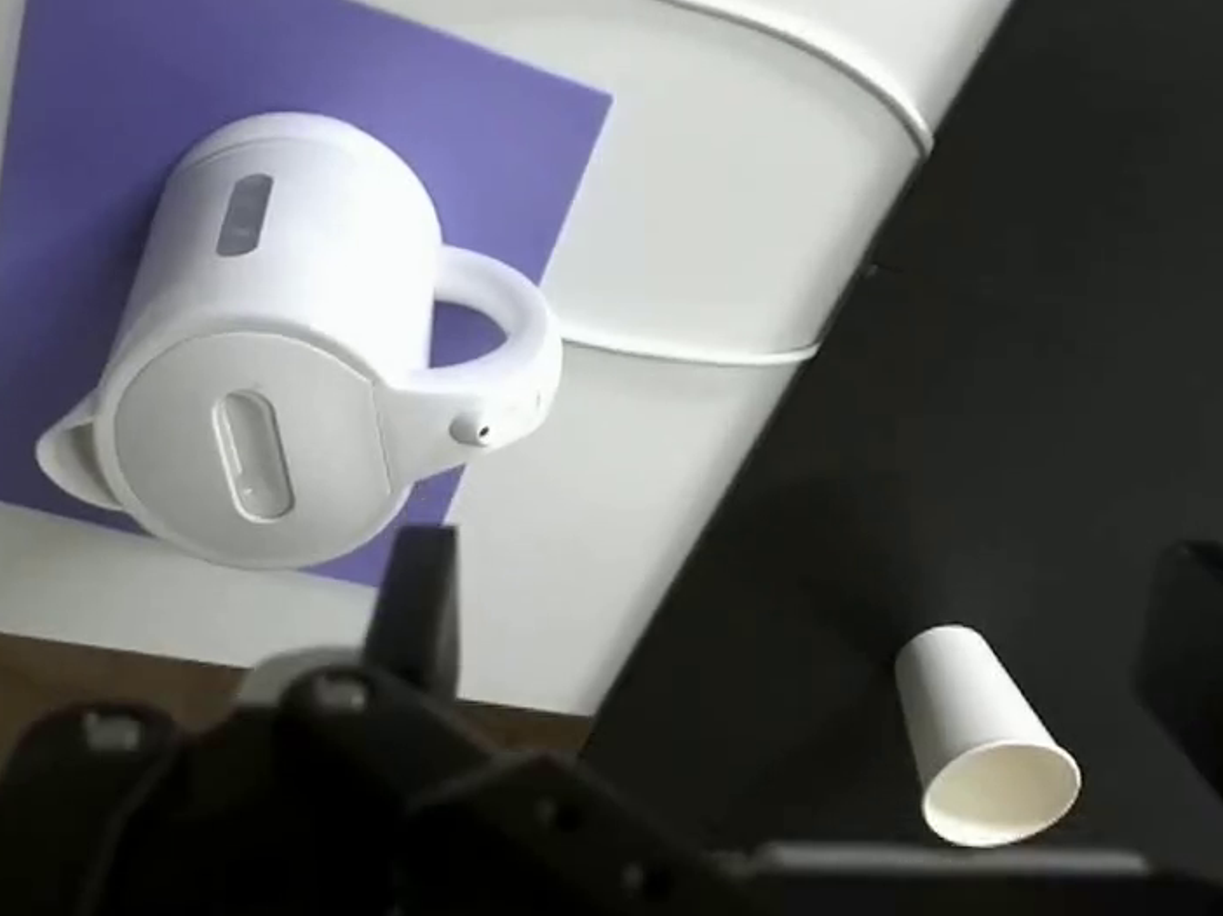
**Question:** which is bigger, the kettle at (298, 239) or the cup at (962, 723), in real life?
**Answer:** the kettle

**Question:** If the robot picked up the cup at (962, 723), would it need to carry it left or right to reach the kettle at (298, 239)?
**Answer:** left

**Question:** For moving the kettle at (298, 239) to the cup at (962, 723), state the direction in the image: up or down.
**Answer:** down

